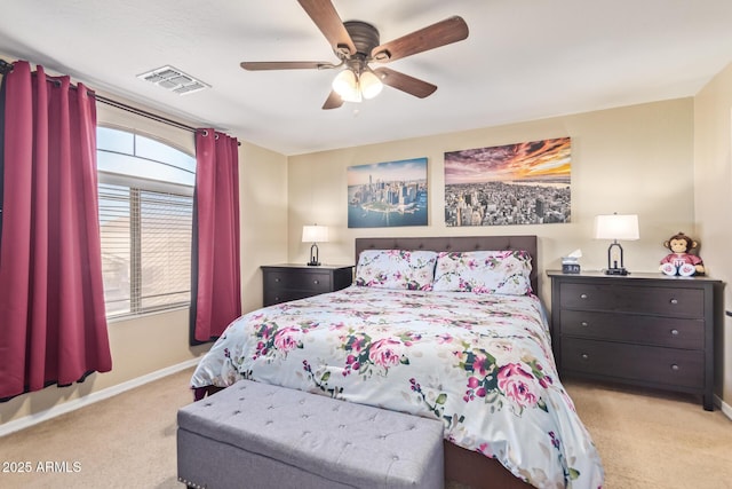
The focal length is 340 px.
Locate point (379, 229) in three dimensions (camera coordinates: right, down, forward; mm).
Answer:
(154, -174, 4027)

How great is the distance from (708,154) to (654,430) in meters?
2.04

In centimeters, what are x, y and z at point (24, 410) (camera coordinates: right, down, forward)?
(-220, 107, 222)

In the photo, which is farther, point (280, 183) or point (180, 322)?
point (280, 183)

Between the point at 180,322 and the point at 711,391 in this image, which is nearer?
the point at 711,391

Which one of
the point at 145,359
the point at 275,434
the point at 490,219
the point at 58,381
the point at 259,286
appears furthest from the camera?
the point at 259,286

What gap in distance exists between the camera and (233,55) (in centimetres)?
220

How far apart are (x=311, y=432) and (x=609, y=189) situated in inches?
126

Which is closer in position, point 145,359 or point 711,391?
point 711,391

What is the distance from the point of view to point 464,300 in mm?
2588

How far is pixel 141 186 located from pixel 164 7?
65.5 inches

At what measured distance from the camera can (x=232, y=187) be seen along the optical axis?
3.63 metres

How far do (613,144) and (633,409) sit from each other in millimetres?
2164

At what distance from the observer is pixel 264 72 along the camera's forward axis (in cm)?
240

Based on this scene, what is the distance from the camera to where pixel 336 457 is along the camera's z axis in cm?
120

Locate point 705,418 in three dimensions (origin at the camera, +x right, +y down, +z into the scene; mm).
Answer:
(2221, 1138, 2254)

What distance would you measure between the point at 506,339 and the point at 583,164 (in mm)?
2389

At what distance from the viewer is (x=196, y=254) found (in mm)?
3332

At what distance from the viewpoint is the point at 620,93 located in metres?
2.77

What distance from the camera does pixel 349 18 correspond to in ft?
6.06

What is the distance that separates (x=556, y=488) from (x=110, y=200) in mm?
3337

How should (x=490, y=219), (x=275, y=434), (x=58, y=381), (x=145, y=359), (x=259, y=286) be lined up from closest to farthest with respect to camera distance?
(x=275, y=434) < (x=58, y=381) < (x=145, y=359) < (x=490, y=219) < (x=259, y=286)

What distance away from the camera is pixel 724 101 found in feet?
7.77
